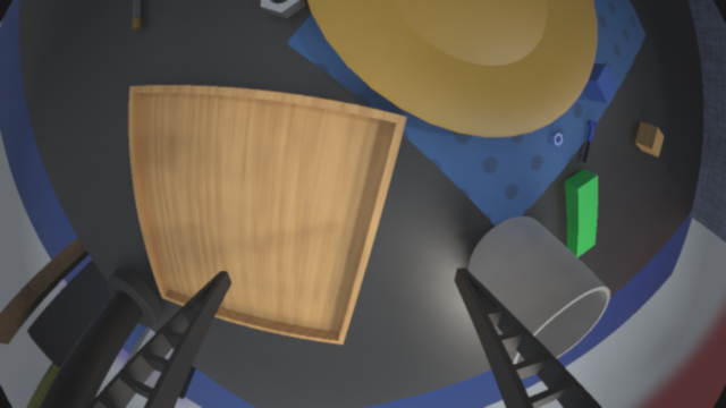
**Question:** What's the distance from the claw tips to the cube @ <640, 139>? No need to be exact.
**Answer:** Roughly 339 mm.

**Question:** How far is the nut @ <558, 138> in front of your fingers, counting only the direction they point? No need to be exact.
**Answer:** 77 mm or so.

**Question:** How should I move, left or right, to get my gripper in line with the mug @ <539, 283>?
**Answer:** Right, that's it.

**Question:** How far up or down in the gripper frame must the TCP shift to be aligned with pixel <556, 142>? No need to be exact.
**Answer:** Offset is 57 mm up.

**Question:** Give me the side offset to the tray @ <261, 200>, measured from the fingertips. No need to be exact.
**Answer:** My estimate is 61 mm left.

